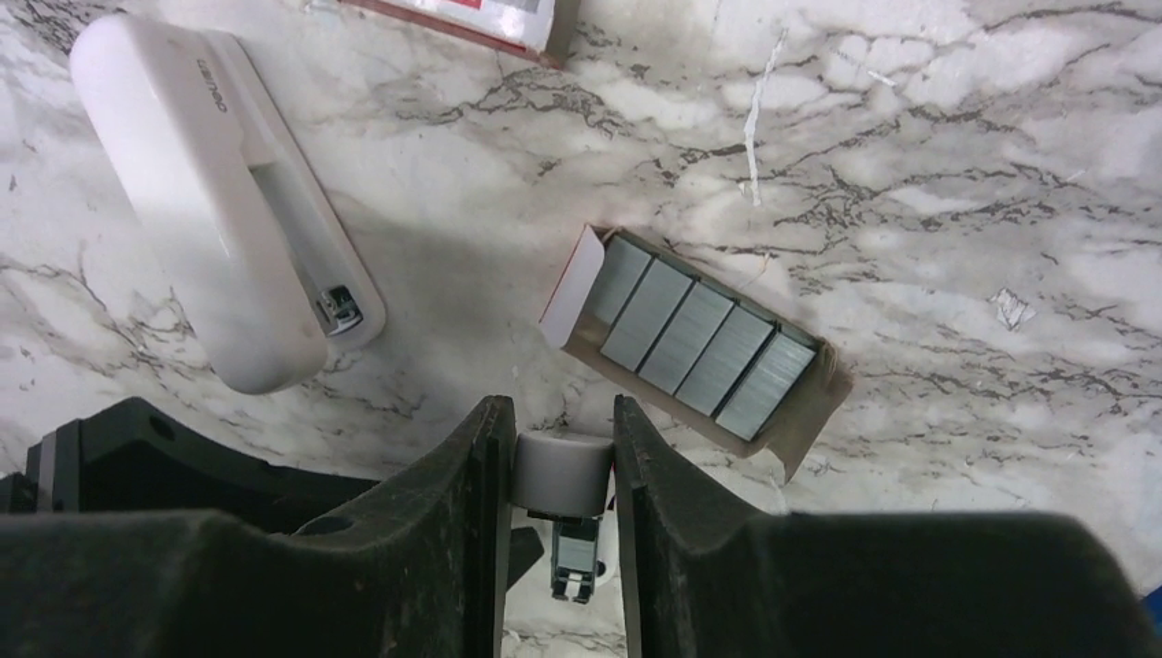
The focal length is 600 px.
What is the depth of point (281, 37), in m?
0.175
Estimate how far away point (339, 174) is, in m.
0.187
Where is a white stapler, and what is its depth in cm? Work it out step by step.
Position in the image: (252, 246)
Endpoints: (145, 227), (299, 150)
Size in the image = sqrt((299 - 145)^2 + (227 - 150)^2) = 172 px
Physical size ≈ 4.8 cm
Distance = focal length * physical size / size in the image = 600 * 4.8 / 172 = 16.7 cm
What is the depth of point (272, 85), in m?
0.181
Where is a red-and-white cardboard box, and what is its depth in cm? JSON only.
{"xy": [821, 384], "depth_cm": 16.7}
